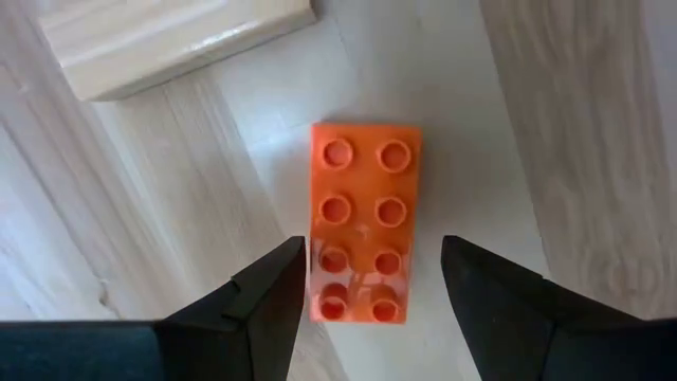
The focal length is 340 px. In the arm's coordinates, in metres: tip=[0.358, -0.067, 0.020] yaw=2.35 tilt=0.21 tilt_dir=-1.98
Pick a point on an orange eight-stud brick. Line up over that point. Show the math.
Orange eight-stud brick: at (363, 212)
Where the gripper would land: (373, 253)
Error right in the picture ≈ -0.004 m
Error up in the picture ≈ 0.013 m
Picture right, in the arm's axes = (cos(yaw), sin(yaw)) = (cos(2.35), sin(2.35)) = (-0.703, 0.711)
Picture up, in the arm's axes = (-sin(yaw), cos(yaw)) = (-0.711, -0.703)
Move = error right × picture right + error up × picture up = -0.004 × (-0.703, 0.711) + 0.013 × (-0.711, -0.703) = (-0.006, -0.012) m
Target = tip + move = (0.358, -0.067) + (-0.006, -0.012) = (0.352, -0.079) m
Distance to move = √((-0.006)² + (-0.012)²) = 0.013 m
Lined up before moving (within 0.02 m)? 0.013 < 0.02, so yes
